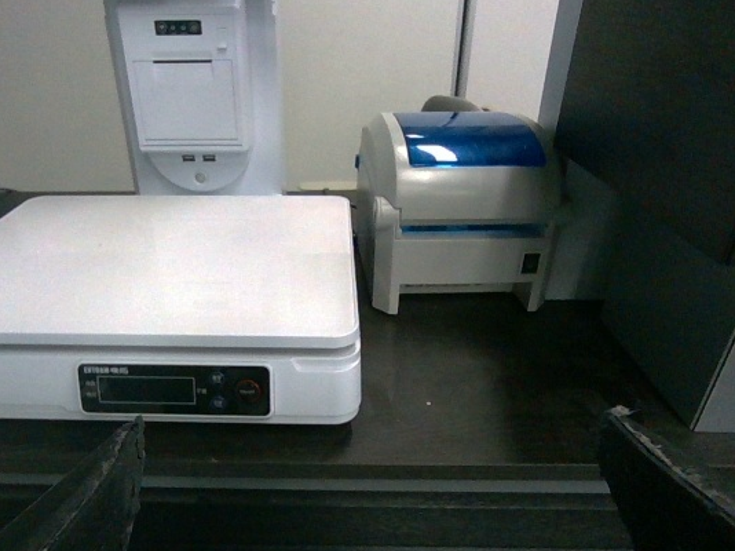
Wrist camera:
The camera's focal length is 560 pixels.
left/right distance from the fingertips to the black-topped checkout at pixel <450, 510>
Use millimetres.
Right 87 mm.
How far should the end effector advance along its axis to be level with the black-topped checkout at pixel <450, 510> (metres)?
0.203 m.
